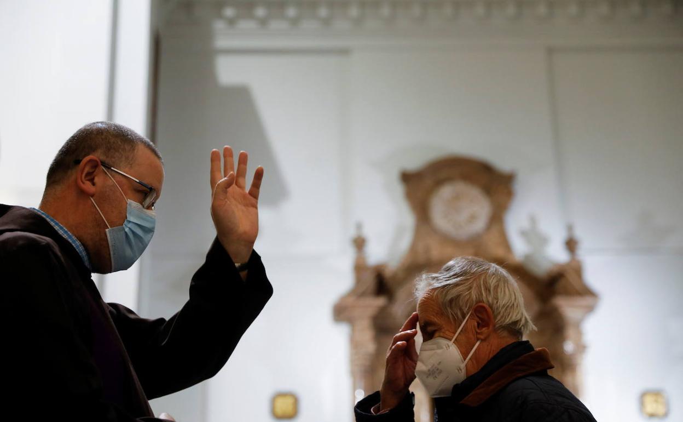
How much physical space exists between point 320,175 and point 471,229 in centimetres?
171

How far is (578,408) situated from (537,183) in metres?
6.09

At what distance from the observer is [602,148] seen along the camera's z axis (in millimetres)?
8125

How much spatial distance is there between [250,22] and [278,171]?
185cm

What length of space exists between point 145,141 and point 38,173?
1.94 metres

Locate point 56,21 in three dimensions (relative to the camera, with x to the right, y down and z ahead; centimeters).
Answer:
(-174, -115, 442)

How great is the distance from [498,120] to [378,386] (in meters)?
3.19

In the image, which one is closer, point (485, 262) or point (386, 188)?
point (485, 262)

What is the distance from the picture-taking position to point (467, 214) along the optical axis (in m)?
7.69

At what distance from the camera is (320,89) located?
26.8ft

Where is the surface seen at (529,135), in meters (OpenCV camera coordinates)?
(2.08, -0.84, 8.03)

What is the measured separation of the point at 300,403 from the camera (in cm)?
719

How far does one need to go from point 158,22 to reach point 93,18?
3775 millimetres

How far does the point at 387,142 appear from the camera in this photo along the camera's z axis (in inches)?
313

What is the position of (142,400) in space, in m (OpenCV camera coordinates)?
(-0.58, 0.55, 2.12)

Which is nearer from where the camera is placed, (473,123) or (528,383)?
(528,383)

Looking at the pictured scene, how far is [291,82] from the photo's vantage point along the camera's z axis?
8.19 m

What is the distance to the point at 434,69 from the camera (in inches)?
324

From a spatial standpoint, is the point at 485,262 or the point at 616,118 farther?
the point at 616,118

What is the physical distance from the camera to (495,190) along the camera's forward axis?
7.69 meters

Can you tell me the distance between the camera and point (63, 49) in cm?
439
